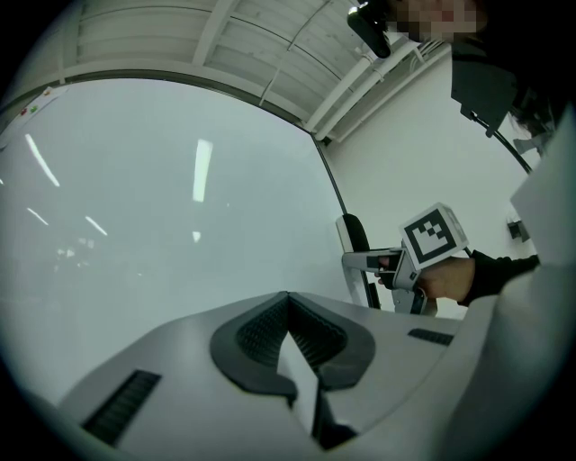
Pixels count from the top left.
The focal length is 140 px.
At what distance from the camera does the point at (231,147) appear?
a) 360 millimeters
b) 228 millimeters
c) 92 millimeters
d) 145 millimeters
b

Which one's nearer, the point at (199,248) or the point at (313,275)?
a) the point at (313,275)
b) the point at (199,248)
b

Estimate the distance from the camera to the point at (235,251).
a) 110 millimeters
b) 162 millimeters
b

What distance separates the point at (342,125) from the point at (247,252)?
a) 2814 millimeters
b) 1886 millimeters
b

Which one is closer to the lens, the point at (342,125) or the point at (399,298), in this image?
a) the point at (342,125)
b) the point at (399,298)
b

